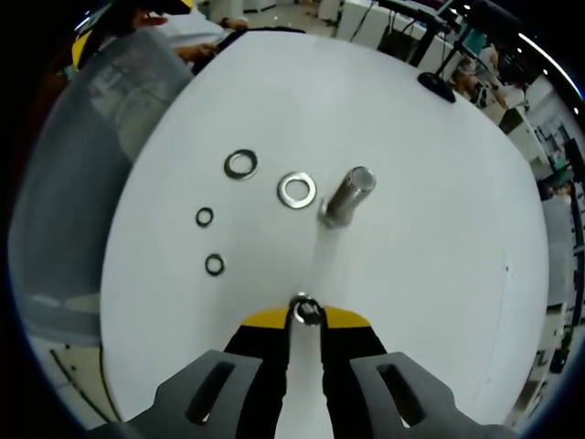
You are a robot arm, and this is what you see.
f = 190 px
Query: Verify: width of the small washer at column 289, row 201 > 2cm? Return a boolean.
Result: true
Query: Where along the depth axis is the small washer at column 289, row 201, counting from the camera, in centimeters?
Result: approx. 17cm
